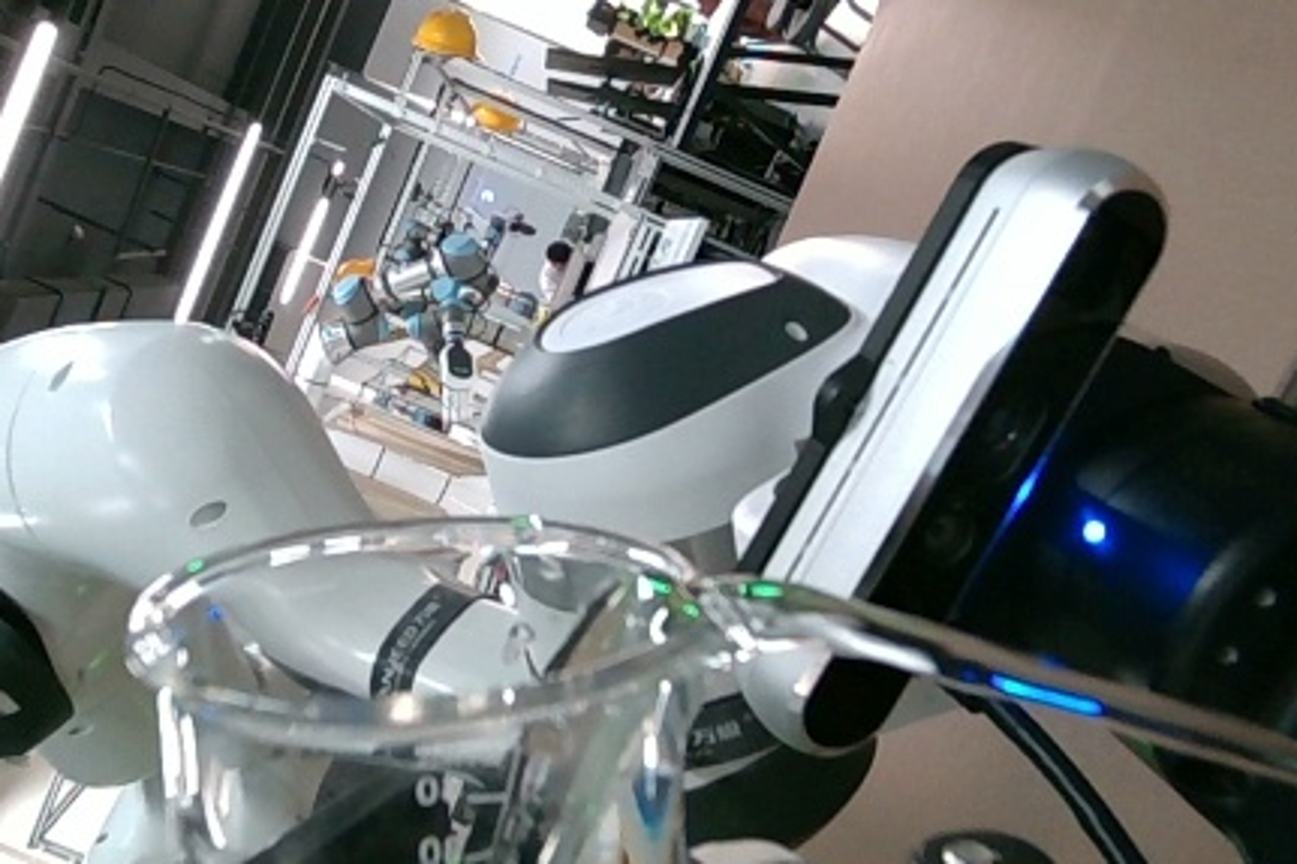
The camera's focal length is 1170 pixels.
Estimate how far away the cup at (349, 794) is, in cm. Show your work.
True span ≈ 4.9 cm
Opposite edges: (166, 797), (680, 790)
Span in the image = √((680 − 166)² + (797 − 790)²) = 514 px
Distance = focal length × true span ÷ span in the image = 1170 × 4.9 ÷ 514 = 11.2 cm
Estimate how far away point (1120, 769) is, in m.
0.43
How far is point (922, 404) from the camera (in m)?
0.19
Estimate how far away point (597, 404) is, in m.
0.29
